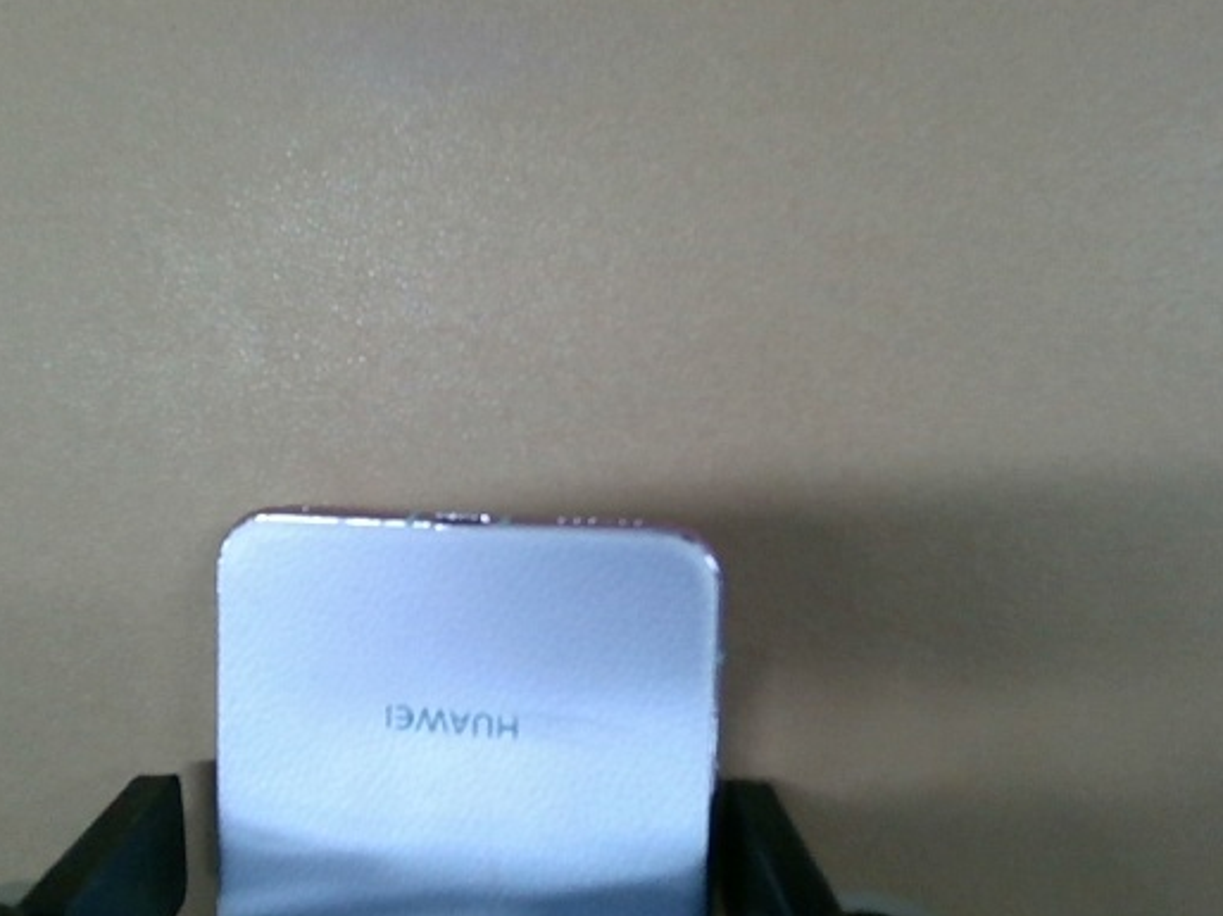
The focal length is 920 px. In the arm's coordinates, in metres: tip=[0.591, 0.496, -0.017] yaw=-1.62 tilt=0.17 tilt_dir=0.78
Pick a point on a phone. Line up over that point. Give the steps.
Phone: at (467, 717)
Spot straight below the gripper: (464, 805)
Error right in the picture ≈ 0.006 m
Error up in the picture ≈ 0.024 m
Picture right, in the arm's axes = (cos(yaw), sin(yaw)) = (cos(-1.62), sin(-1.62)) = (-0.049, -0.999)
Picture up, in the arm's axes = (-sin(yaw), cos(yaw)) = (0.999, -0.049)
Move = error right · picture right + error up · picture up = 0.006 · (-0.049, -0.999) + 0.024 · (0.999, -0.049) = (0.024, -0.007) m
Target = tip + move = (0.591, 0.496) + (0.024, -0.007) = (0.615, 0.489) m
Length of the move = √(0.024² + (-0.007)²) = 0.025 m
Lined up already (within 0.02 m)? 0.025 ≥ 0.02, so no
